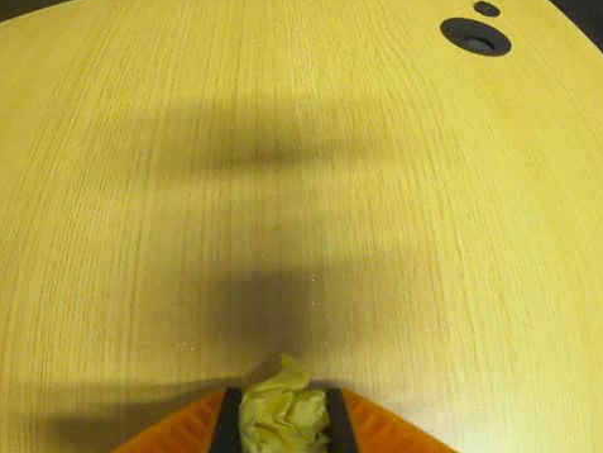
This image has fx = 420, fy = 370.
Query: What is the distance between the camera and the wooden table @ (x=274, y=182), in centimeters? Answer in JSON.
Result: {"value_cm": 20}
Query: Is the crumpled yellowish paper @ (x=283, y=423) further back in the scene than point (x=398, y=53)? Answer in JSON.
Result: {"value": false}
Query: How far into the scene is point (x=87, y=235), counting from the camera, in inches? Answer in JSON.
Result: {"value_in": 7}
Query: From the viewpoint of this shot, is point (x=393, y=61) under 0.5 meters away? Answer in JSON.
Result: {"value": true}
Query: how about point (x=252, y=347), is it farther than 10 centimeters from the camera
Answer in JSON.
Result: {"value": true}
